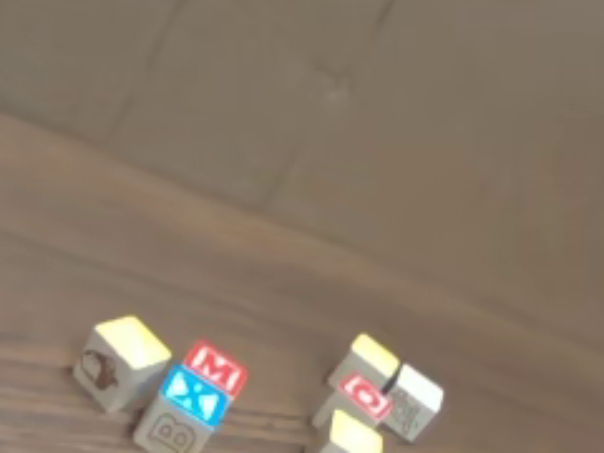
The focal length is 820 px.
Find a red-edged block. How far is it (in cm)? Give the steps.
Location: (210, 363)
Endpoints: (191, 349), (243, 385)
Span in pixels = √((243 − 191)² + (385 − 349)²) = 63 px
True span ≈ 3.1 cm
Depth = focal length × true span ÷ span in pixels = 820 × 3.1 ÷ 63 = 40.3 cm
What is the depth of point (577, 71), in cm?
67.7
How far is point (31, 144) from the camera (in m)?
0.57
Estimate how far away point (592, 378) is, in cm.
77.5
